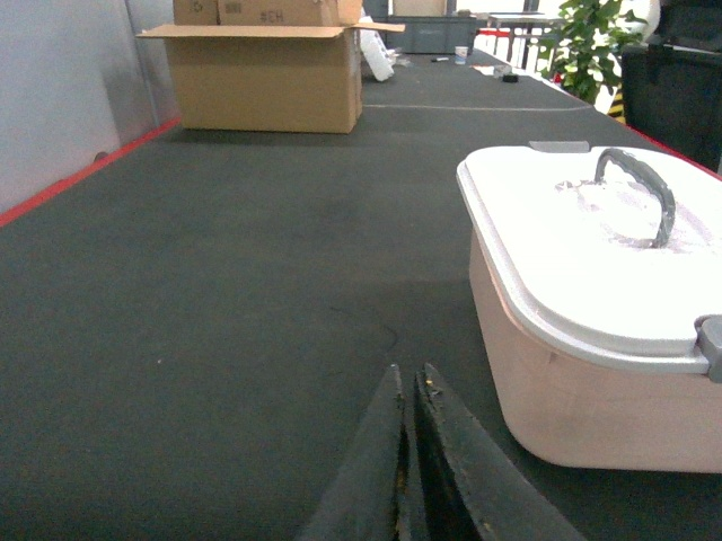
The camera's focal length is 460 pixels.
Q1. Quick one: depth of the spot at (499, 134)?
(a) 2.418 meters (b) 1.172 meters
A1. b

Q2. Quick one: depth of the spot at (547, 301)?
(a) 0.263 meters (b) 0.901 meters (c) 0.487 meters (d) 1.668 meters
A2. a

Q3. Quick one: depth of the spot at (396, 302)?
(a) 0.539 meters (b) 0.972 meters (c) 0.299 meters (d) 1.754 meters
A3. a

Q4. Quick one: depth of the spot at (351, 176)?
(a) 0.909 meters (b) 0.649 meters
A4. a

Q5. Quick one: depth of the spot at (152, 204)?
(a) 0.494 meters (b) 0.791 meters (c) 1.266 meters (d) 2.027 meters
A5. b

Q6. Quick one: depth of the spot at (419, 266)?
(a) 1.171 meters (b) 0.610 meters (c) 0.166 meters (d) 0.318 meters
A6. b

